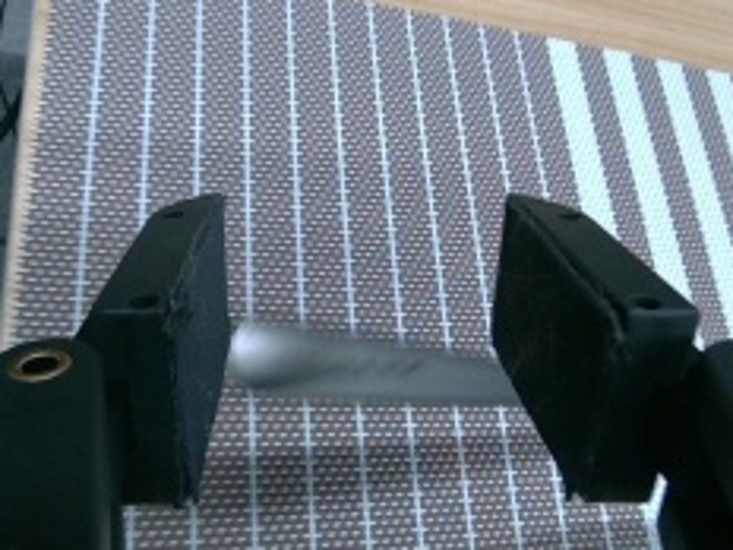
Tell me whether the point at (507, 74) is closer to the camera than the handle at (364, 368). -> No.
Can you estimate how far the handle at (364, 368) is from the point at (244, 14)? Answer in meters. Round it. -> 0.11 meters.
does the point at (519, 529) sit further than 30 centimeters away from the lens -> No.
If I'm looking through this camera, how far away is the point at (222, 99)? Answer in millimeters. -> 184 millimeters.
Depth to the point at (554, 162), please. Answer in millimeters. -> 216 millimeters.
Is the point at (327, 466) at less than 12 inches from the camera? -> Yes.
